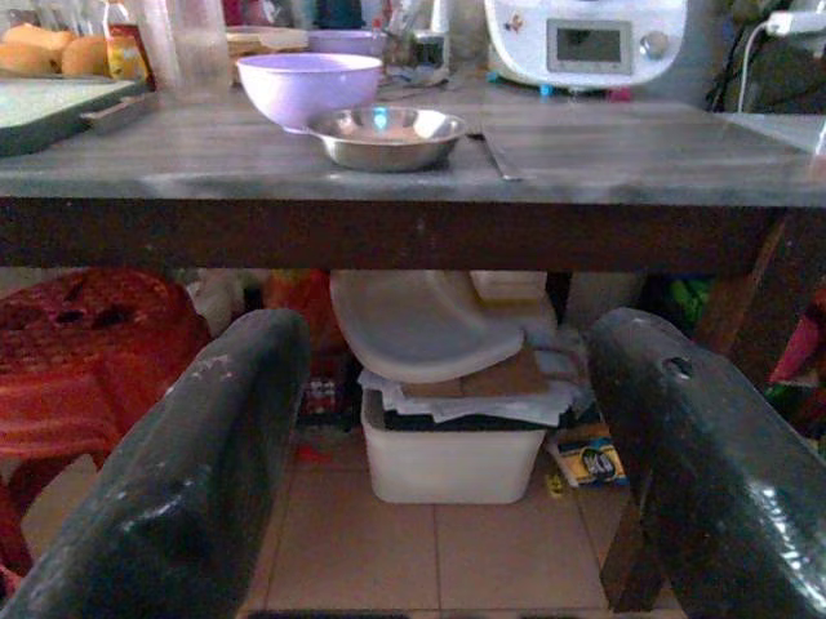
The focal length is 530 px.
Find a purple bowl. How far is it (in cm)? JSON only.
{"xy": [307, 87], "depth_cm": 46.5}
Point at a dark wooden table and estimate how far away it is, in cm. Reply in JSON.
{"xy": [387, 232], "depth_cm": 43.3}
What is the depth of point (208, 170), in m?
0.418
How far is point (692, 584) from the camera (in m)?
0.069
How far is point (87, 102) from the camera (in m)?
0.523
